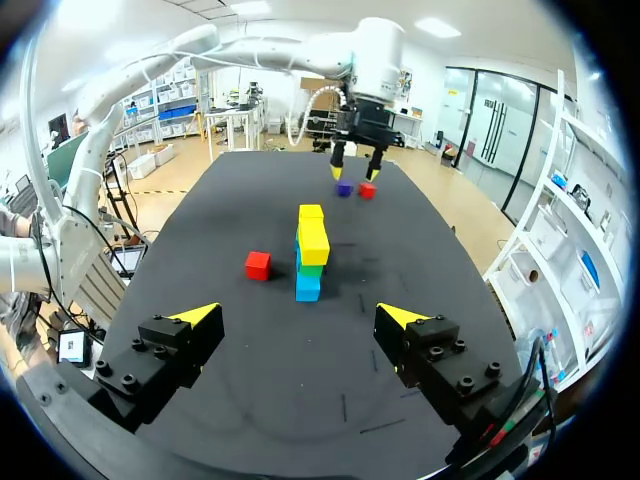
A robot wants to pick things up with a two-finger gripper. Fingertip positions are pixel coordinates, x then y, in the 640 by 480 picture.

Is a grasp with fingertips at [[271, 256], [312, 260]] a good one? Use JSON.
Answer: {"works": false, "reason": "finger_hits_object"}

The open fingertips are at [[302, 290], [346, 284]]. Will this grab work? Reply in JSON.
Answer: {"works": false, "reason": "misses"}

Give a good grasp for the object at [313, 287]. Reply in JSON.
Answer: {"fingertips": [[282, 246], [337, 241]]}

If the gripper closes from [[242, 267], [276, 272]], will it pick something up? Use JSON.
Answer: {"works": true}

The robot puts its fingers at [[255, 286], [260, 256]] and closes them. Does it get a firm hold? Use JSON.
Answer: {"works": true}

